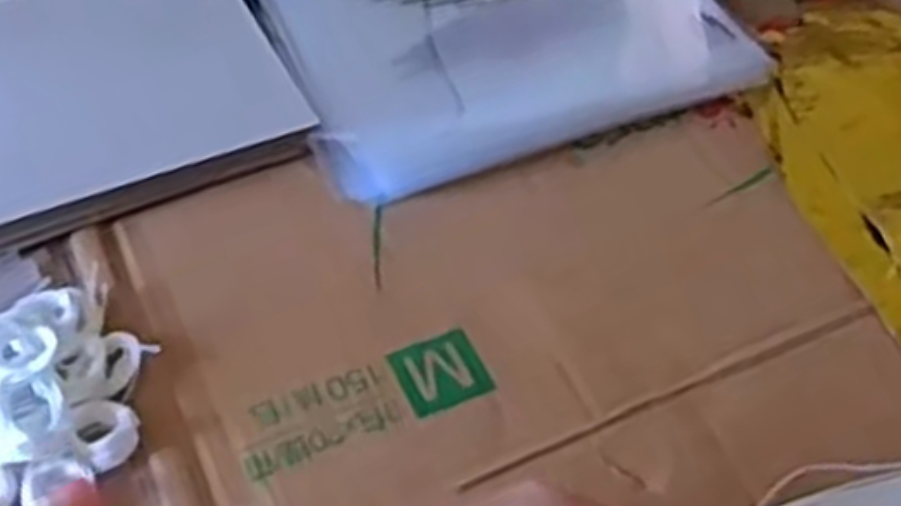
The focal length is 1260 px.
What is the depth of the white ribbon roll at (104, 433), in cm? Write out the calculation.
Opposite edges: (104, 400), (104, 474)
Actual span: about 2.7 cm
Span in pixels = 474 - 400 = 74 px
Distance = focal length * actual span / span in pixels = 1260 * 2.7 / 74 = 46.0 cm
